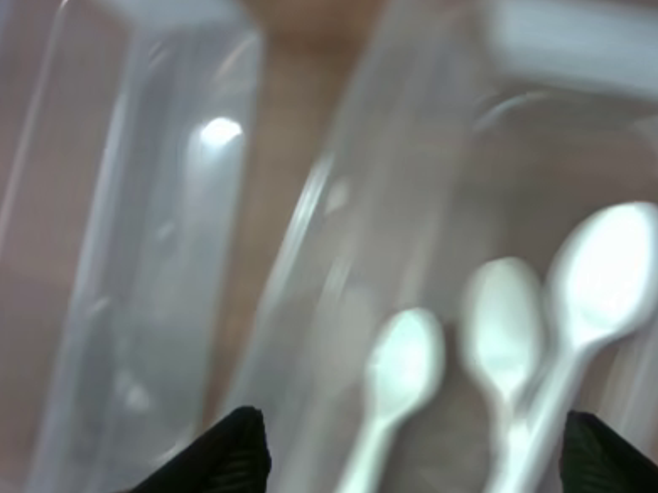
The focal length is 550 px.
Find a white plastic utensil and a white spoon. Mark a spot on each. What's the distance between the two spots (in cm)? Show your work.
White plastic utensil: pixel (503, 328), depth: about 25.4 cm
White spoon: pixel (405, 365), depth: about 26.6 cm
Offset across the image: about 5.0 cm
Depth offset = 26.6 - 25.4 = 1.2 cm
Total distance = sqrt(offset across the image^2 + depth offset^2) = sqrt(5.0^2 + 1.2^2) = 5.1 cm
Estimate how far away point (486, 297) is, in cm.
26.1
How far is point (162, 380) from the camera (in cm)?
33.3
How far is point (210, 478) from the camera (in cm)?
7.0
